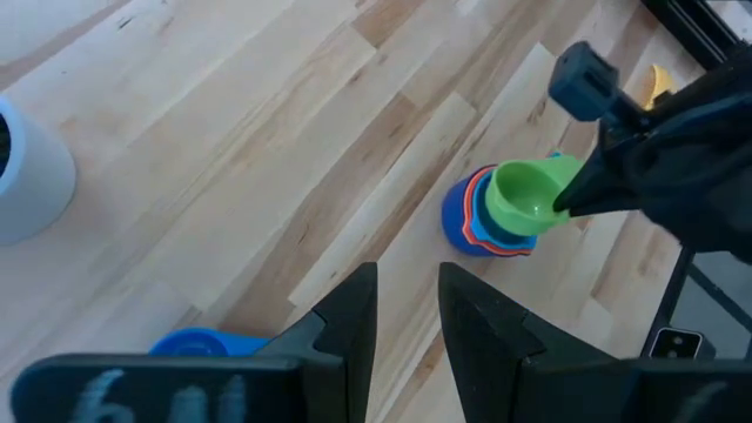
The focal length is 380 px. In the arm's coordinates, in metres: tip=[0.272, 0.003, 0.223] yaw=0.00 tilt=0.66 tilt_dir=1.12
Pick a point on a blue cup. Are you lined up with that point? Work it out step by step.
Blue cup: pixel (194, 341)
Going straight down, the gripper lands at: (304, 297)
Error right in the picture ≈ -0.082 m
Error up in the picture ≈ -0.033 m
Picture right, in the arm's axes = (cos(yaw), sin(yaw)) = (cos(0.00), sin(0.00)) = (1.000, 0.000)
Picture up, in the arm's axes = (-sin(yaw), cos(yaw)) = (0.000, 1.000)
Move = error right · picture right + error up · picture up = -0.082 · (1.000, 0.000) + (-0.033) · (0.000, 1.000) = (-0.082, -0.033) m
Goal = tip + move = (0.272, 0.003) + (-0.082, -0.033) = (0.190, -0.030) m
Length of the move = √((-0.082)² + (-0.033)²) = 0.088 m
Lined up (within 0.02 m)? 0.088 ≥ 0.02, so no
